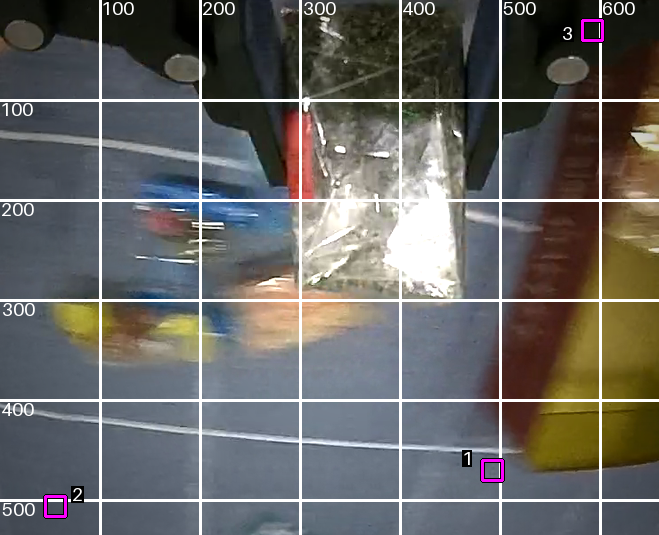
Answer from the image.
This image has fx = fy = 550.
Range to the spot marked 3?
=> about 6.6 cm
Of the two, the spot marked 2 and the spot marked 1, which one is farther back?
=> the spot marked 1
